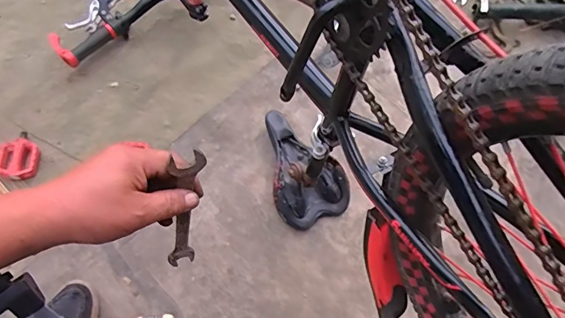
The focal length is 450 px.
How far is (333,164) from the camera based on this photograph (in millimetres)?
812

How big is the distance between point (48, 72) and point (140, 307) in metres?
0.525

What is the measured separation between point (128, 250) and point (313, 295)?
13.22 inches

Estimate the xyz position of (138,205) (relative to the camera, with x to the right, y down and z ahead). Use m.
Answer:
(-0.117, 0.037, 0.351)

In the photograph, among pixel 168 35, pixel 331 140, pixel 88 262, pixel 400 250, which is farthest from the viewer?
pixel 168 35

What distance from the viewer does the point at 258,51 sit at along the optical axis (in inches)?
37.97

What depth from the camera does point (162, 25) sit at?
0.960 metres

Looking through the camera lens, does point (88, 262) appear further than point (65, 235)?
Yes

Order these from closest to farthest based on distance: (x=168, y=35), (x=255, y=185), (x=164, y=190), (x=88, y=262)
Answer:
1. (x=164, y=190)
2. (x=88, y=262)
3. (x=255, y=185)
4. (x=168, y=35)

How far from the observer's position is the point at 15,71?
90.6 cm

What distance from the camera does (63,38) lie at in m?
0.884

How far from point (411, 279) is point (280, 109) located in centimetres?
44.4

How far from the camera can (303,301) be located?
0.768 m

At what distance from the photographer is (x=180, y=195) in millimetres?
387

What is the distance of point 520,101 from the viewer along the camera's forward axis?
1.055 feet

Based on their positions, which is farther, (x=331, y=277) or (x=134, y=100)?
(x=134, y=100)

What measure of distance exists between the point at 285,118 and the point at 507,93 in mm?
578

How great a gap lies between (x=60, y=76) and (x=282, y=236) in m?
0.566

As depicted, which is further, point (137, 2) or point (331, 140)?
point (137, 2)

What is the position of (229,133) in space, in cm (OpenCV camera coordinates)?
(-10.4, -4.9, 86.6)

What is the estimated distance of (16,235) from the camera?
311 millimetres

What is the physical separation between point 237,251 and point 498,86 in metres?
0.560

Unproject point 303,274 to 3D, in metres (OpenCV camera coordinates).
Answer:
(0.036, 0.203, 0.775)
